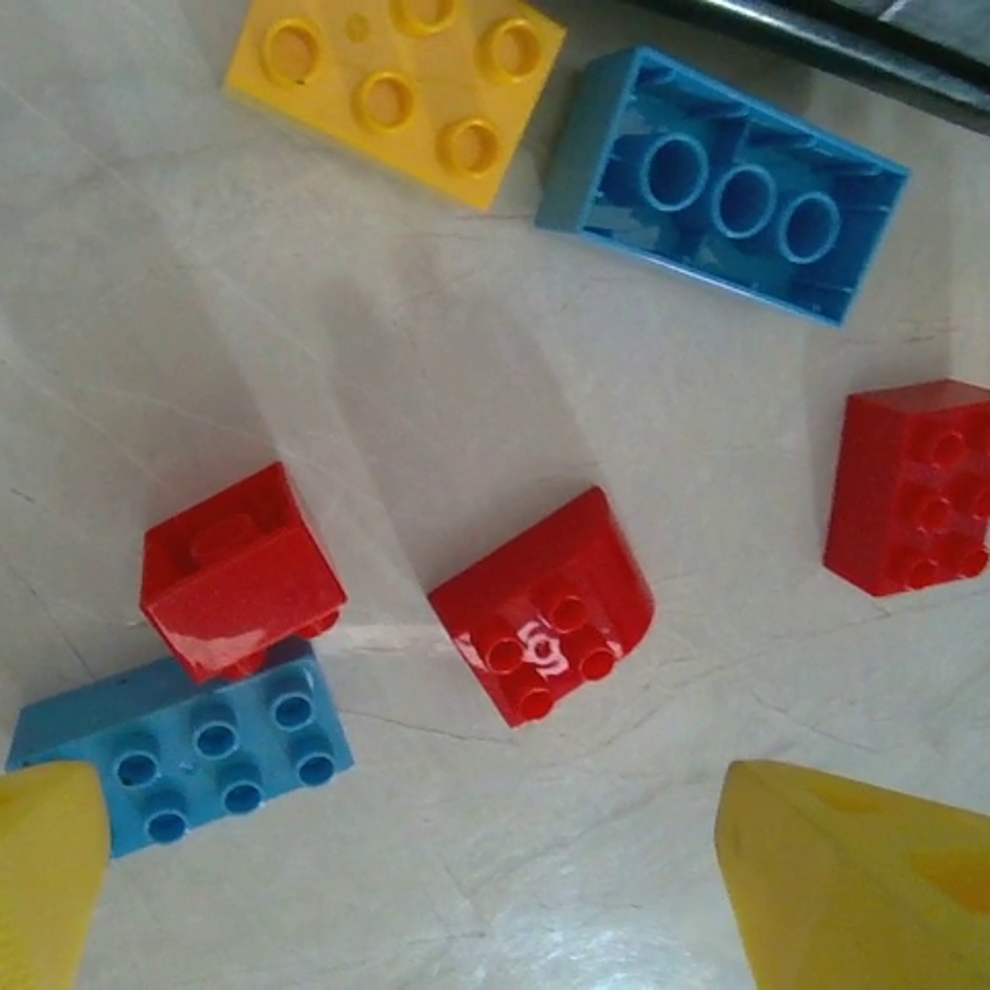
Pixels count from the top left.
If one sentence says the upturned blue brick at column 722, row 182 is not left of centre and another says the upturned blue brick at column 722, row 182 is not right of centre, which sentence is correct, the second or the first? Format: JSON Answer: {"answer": "the first"}
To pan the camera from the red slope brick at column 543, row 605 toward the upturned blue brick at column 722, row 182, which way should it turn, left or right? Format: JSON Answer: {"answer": "right"}
